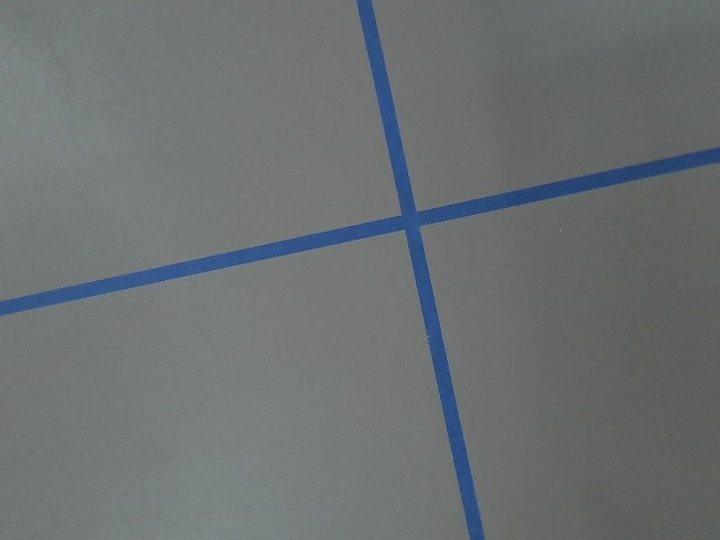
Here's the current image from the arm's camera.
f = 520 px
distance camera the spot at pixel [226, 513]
36.5 centimetres
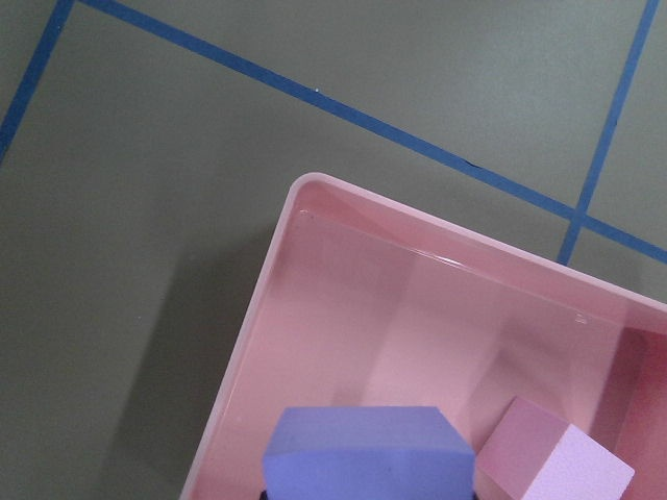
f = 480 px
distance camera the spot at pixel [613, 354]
38.1 centimetres
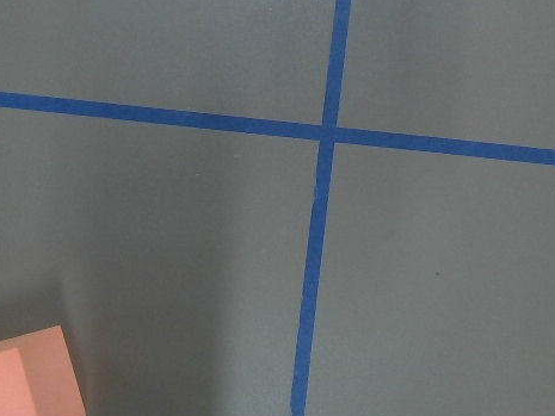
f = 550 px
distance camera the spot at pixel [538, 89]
36.3 centimetres
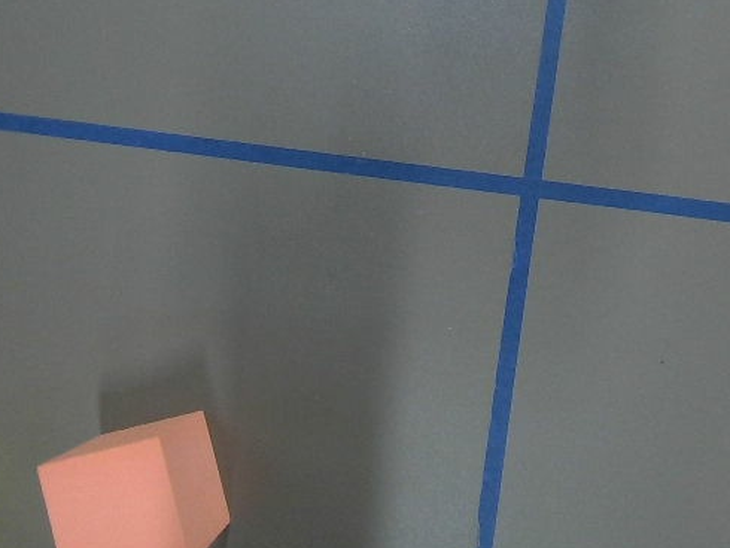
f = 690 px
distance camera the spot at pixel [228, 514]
38.0 centimetres
